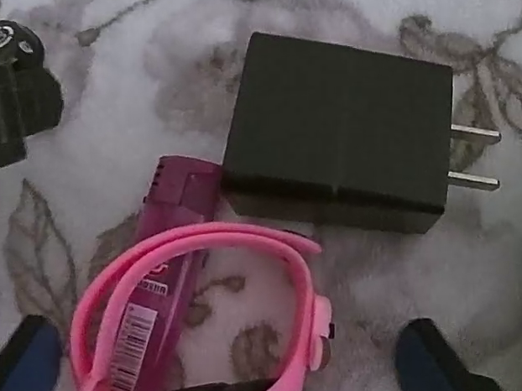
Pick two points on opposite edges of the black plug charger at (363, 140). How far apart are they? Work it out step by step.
Real size: about 5.1 cm
Edge pixels: (232, 120), (451, 154)
Apparent size = sqrt((451 - 232)^2 + (154 - 120)^2) = 222 px
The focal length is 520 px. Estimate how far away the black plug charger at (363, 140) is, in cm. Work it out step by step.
Distance from the camera = focal length * real size / apparent size = 520 * 5.1 / 222 = 11.9 cm
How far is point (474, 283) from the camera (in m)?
0.12
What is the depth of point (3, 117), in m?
0.09
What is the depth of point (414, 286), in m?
0.12
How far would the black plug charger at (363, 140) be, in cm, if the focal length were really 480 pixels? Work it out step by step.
Distance from the camera = focal length * real size / apparent size = 480 * 5.1 / 222 = 11.0 cm
